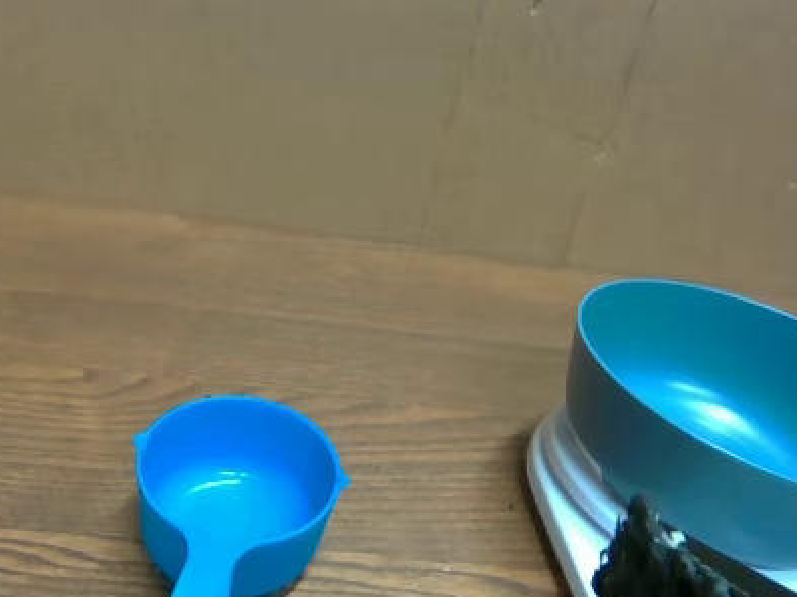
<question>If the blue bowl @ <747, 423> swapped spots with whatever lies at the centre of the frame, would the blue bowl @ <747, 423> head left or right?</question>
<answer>left</answer>
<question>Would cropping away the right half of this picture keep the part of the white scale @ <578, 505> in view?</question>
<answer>no</answer>
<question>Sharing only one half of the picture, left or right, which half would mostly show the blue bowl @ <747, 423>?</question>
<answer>right</answer>
